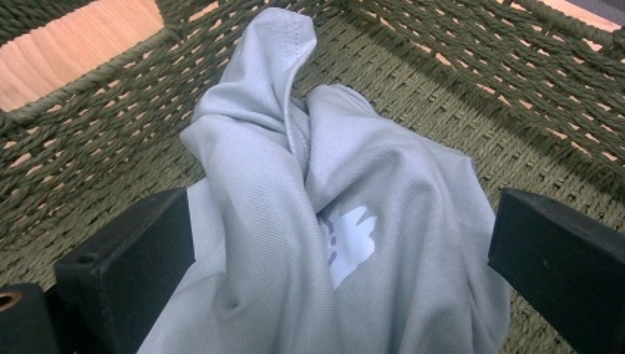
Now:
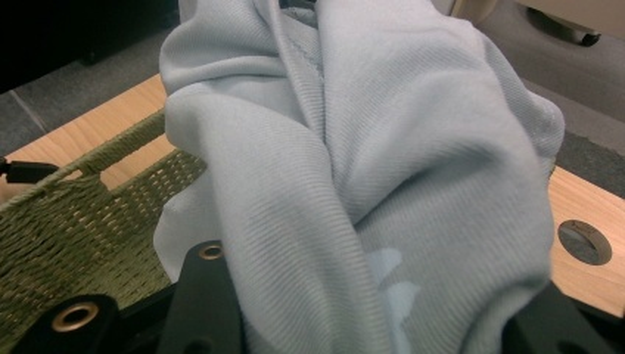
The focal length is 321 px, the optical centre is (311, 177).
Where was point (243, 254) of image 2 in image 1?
moved
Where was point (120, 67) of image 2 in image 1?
out of view
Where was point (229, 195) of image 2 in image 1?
moved
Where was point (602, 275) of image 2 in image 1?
out of view
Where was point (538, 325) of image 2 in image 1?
on the gripper
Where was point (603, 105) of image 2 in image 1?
out of view
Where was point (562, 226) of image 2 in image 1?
out of view
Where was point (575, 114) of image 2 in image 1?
out of view
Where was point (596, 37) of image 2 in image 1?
out of view
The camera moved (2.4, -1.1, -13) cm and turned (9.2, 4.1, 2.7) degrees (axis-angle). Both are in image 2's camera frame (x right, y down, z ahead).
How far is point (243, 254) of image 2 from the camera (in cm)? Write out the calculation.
Match in image 1: it moved, so can't triangulate
Depth by eye ≈ 6.1 cm
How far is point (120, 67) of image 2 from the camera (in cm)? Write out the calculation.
Match in image 1: out of view, so can't triangulate
Depth by eye ≈ 143.3 cm
